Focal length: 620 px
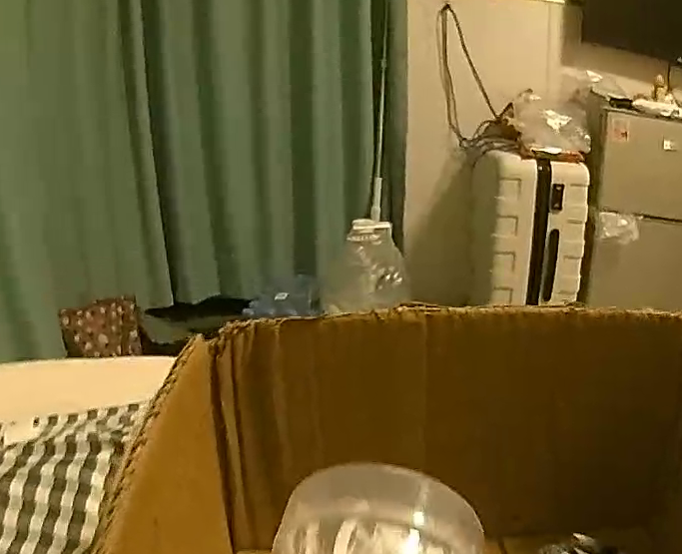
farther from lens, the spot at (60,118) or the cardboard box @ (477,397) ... spot at (60,118)
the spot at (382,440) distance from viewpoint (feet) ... 1.0
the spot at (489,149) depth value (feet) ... 5.7
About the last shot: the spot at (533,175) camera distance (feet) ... 5.1
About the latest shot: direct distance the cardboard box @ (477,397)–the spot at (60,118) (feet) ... 5.3
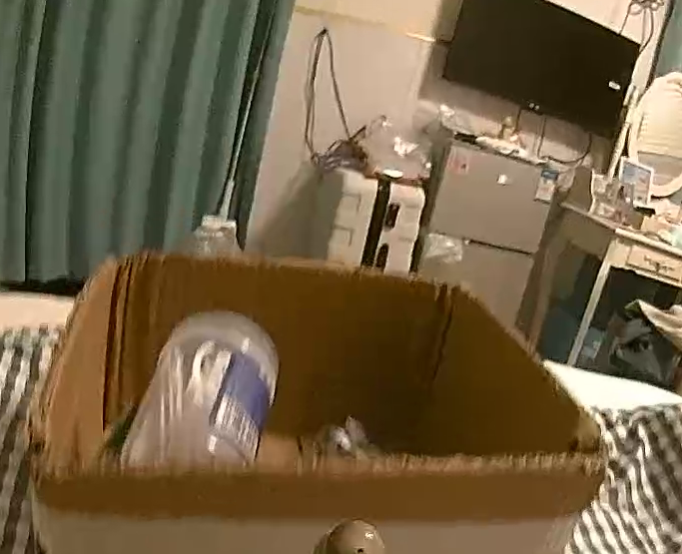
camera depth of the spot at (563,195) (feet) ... 7.4
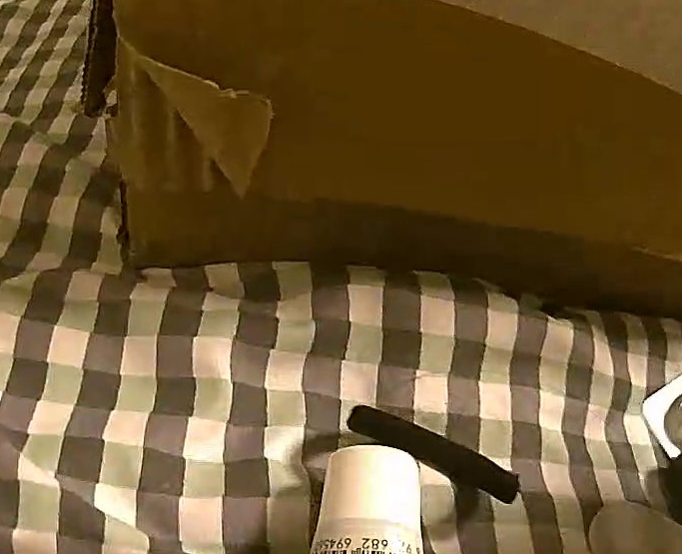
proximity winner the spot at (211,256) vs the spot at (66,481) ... spot at (66,481)
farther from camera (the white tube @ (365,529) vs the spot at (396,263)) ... spot at (396,263)
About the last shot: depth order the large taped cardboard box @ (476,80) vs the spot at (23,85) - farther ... spot at (23,85)
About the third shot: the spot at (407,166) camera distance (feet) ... 0.4
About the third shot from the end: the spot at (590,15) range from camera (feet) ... 5.7
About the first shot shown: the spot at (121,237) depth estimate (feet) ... 6.5
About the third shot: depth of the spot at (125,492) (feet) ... 0.4
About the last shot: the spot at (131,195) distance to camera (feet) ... 0.5
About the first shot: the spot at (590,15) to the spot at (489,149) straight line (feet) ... 2.0
